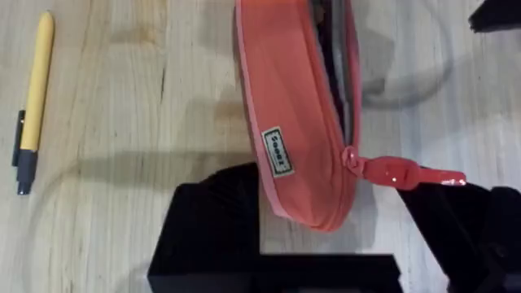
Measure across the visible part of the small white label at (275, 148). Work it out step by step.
True size: about 3.5 cm
Edge pixels: (269, 130), (284, 175)
Size in the image = sqrt((284 - 269)^2 + (175 - 130)^2) = 47 px
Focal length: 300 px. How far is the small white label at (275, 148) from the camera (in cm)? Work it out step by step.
Distance = focal length * true size / size in the image = 300 * 3.5 / 47 = 22.3 cm
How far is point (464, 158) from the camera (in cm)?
30.3
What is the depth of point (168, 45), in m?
0.261
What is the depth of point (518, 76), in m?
0.332
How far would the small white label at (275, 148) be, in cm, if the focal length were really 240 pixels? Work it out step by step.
Distance = focal length * true size / size in the image = 240 * 3.5 / 47 = 17.9 cm
